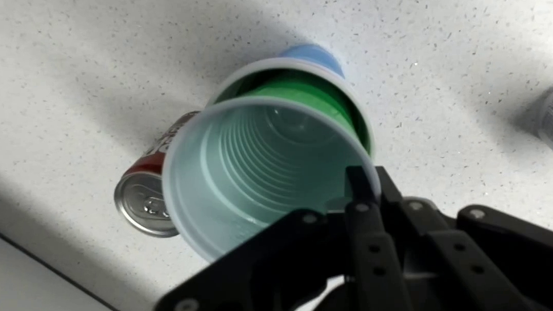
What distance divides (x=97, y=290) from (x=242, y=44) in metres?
0.376

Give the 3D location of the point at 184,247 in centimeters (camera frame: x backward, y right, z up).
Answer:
(-42.7, -10.2, -10.3)

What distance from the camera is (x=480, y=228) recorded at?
0.364 ft

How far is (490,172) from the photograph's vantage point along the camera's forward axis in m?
0.315

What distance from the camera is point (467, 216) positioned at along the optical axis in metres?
0.116

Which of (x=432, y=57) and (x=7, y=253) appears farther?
(x=7, y=253)

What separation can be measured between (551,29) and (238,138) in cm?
23.9

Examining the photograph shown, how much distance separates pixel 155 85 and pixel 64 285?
30.5 cm

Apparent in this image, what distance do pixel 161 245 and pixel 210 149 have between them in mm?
294

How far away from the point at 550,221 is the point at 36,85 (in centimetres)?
48.6

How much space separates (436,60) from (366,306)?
0.838 feet

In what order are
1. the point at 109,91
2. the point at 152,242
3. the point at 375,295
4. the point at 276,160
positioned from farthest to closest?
the point at 152,242
the point at 109,91
the point at 276,160
the point at 375,295

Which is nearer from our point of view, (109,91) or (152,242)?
(109,91)

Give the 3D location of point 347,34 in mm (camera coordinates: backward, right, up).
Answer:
(-287, 54, 94)

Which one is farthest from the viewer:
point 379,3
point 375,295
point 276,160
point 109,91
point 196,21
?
point 109,91

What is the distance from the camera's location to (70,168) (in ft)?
1.318

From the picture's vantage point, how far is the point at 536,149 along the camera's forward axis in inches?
11.74

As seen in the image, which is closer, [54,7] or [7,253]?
[54,7]

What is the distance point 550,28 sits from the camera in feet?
0.847

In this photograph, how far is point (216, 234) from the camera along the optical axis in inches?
6.56

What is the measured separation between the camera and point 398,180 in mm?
335

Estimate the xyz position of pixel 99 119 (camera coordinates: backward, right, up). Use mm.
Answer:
(-367, -167, 34)

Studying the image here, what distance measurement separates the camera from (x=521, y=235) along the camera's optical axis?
0.104 metres
